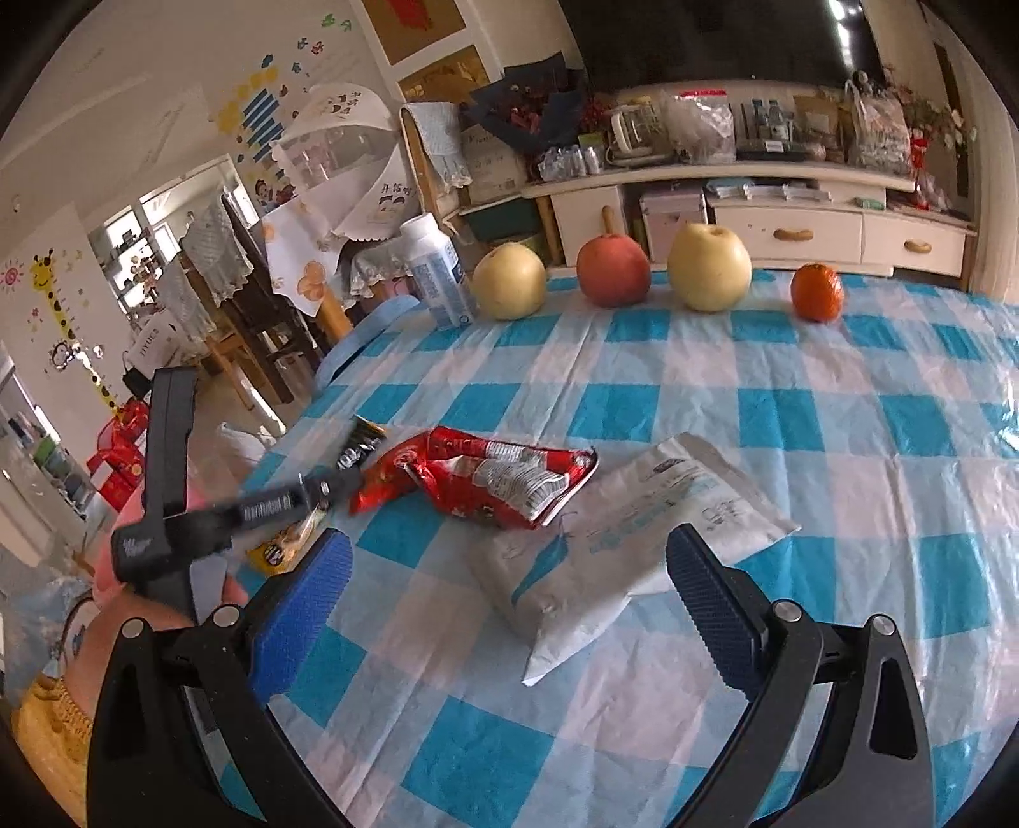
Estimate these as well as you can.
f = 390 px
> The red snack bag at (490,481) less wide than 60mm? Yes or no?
Yes
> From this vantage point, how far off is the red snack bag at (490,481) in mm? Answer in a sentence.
As far as I can tell, the red snack bag at (490,481) is 203mm from the camera.
